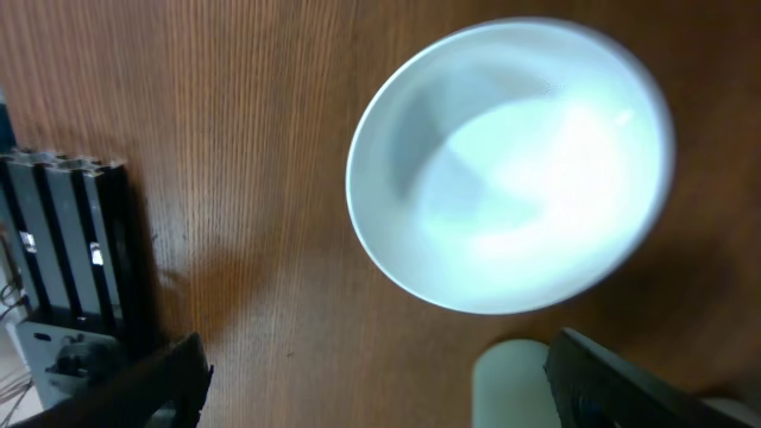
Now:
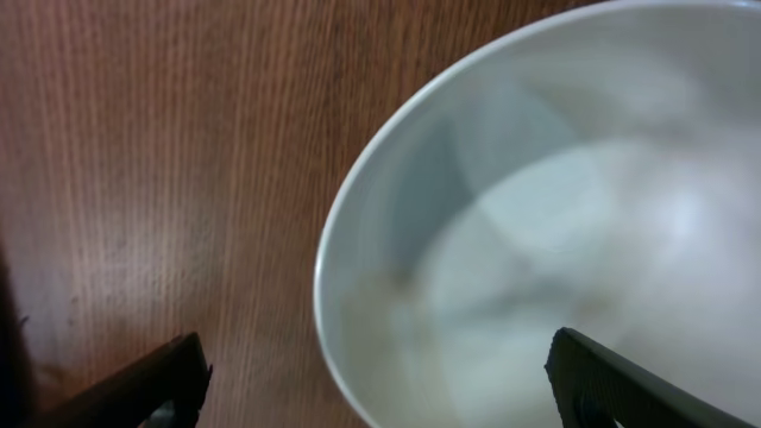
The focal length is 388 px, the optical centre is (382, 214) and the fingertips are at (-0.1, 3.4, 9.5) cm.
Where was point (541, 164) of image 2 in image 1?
[486, 114]
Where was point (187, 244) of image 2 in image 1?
[261, 177]
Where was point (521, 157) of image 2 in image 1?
[473, 110]
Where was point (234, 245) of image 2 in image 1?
[292, 178]
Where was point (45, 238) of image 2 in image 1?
[171, 178]
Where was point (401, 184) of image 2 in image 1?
[396, 132]
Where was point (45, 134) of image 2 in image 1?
[176, 110]
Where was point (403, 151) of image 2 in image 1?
[397, 110]
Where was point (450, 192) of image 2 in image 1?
[428, 135]
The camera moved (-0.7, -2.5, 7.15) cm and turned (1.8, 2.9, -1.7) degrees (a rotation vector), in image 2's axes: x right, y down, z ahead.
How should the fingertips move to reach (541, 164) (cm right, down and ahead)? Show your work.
Match in image 1: (486, 114)
Lens distortion: small
With the camera's turn undone = (486, 114) rotated by (-1.8, -2.9, 1.7) degrees = (467, 131)
Disparity in x = 467 - 541 = -74 px
Pixels from centre = 467 - 382 = 85 px
Depth = (focal length * move right - pixels from centre * move ahead) / disparity = (388 * (-0.7) - 85 * 7.15) / (-74) = (-271.6 - 607.75) / (-74) = -879.35 / (-74) = 11.9 cm
Right of the camera = (x - centre x) * depth / focal length = (541 - 382) * 11.9 / 388 = 4.9 cm
Down from the camera = (y - centre y) * depth / focal length = (164 - 214) * 11.9 / 388 = -1.5 cm
Offset = (right, down, depth) - fingertips = (4.9, -1.5, 11.9) - (-0.1, 3.4, 9.5) = (5.0, -4.9, 2.4) cm
Would the fingertips close on that exact spot? no
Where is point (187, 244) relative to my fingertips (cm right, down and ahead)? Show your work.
Match in image 1: (261, 177)
Lens distortion: small
With the camera's turn undone = (261, 177) rotated by (-1.8, -2.9, 1.7) degrees = (240, 185)
Disparity in y = 185 - 244 = -59 px
Pixels from centre = 185 - 214 = -29 px
Depth = (focal length * move down - pixels from centre * move ahead) / disparity = (388 * (-2.5) - (-29) * 7.15) / (-59) = (-970 - (-207.35)) / (-59) = -762.65 / (-59) = 12.9 cm
Right of the camera = (x - centre x) * depth / focal length = (187 - 382) * 12.9 / 388 = -6.5 cm
Down from the camera = (y - centre y) * depth / focal length = (244 - 214) * 12.9 / 388 = 1.0 cm
Offset = (right, down, depth) - fingertips = (-6.5, 1.0, 12.9) - (-0.1, 3.4, 9.5) = (-6.4, -2.4, 3.4) cm
Would the fingertips close on that exact spot? no
